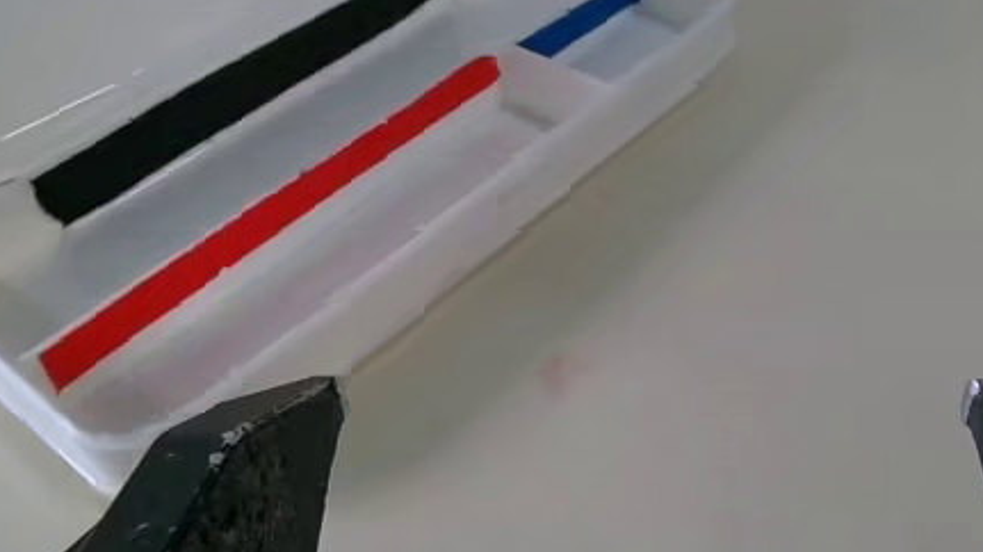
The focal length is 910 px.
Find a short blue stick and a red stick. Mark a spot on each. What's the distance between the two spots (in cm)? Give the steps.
Short blue stick: at (582, 17), depth ≈ 25.5 cm
Red stick: at (263, 224), depth ≈ 20.4 cm
Difference across the image ≈ 9.8 cm
Depth difference = 25.5 − 20.4 = 5.1 cm
Distance = √(difference across the image² + depth difference²) = √(9.8² + 5.1²) = 11.0 cm
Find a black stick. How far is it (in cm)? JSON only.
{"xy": [240, 90], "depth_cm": 22.9}
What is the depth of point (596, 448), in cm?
17.0
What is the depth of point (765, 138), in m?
0.231
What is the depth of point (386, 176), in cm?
22.2
